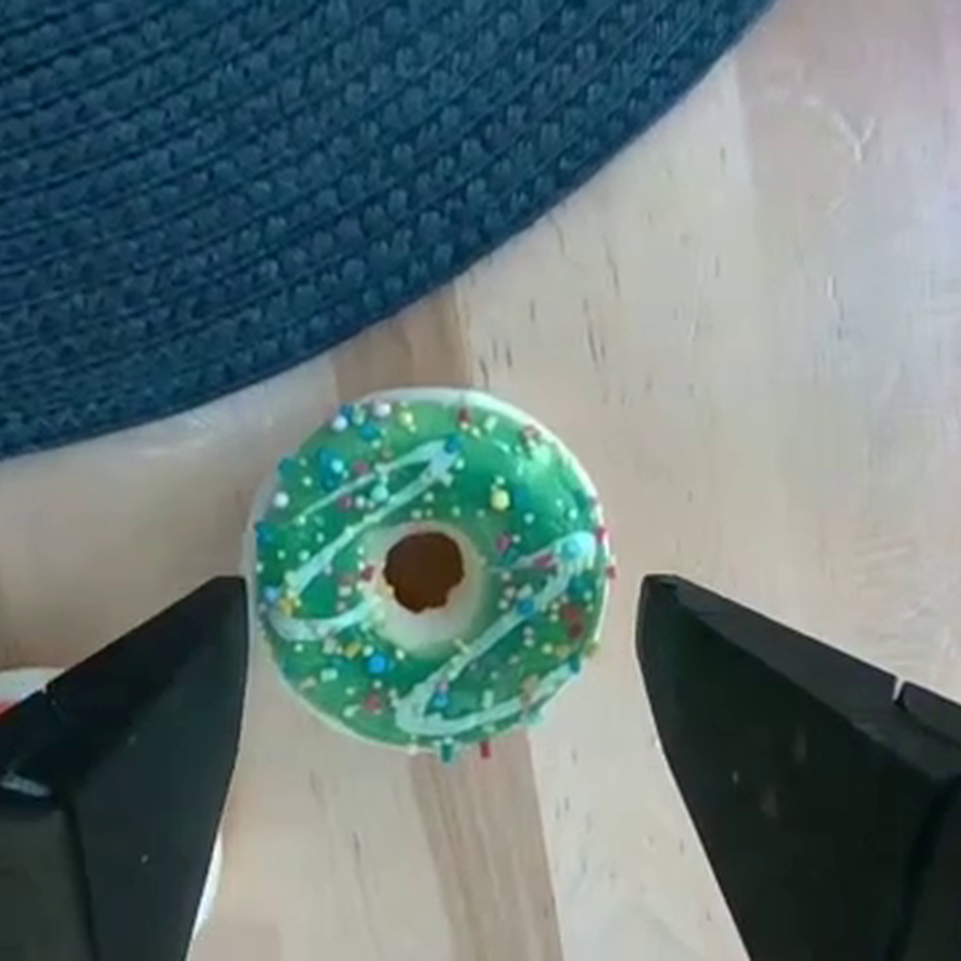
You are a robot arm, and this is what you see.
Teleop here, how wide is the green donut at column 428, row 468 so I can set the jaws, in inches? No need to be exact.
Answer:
2 in
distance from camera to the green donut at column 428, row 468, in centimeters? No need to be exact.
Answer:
11 cm
